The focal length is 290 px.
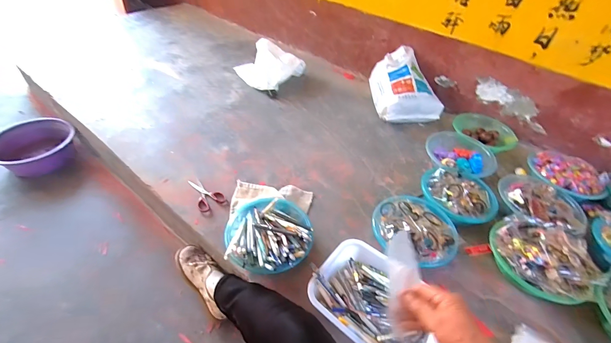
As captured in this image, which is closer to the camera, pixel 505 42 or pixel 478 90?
pixel 505 42

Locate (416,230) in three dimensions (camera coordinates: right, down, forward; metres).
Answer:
(0.295, 0.157, 0.773)

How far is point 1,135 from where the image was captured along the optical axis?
1.10 meters

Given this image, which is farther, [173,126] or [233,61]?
[233,61]

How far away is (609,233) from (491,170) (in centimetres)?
35.0

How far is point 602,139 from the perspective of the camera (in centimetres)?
112.0

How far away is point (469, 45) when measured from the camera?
124.0cm

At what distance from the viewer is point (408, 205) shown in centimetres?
84.2

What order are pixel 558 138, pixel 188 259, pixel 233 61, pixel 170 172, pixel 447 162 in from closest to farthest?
pixel 188 259
pixel 170 172
pixel 447 162
pixel 558 138
pixel 233 61

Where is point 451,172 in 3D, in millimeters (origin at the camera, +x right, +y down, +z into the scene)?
(487, 2, 972)

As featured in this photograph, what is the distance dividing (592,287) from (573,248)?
9.7cm

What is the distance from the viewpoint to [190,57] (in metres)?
1.68

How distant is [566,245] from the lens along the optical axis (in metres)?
0.77

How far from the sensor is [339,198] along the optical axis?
0.96 meters

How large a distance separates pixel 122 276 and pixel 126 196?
1.084 feet

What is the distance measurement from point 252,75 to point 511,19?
43.83 inches

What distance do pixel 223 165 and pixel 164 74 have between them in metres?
0.84

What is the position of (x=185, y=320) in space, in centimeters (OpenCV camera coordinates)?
(-34.2, 42.5, 83.0)

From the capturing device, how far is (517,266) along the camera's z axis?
0.74 m

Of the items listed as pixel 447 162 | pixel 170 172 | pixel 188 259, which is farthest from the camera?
pixel 447 162

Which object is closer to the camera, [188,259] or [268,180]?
[188,259]

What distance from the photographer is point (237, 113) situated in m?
1.26

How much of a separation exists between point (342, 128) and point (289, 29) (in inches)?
36.79
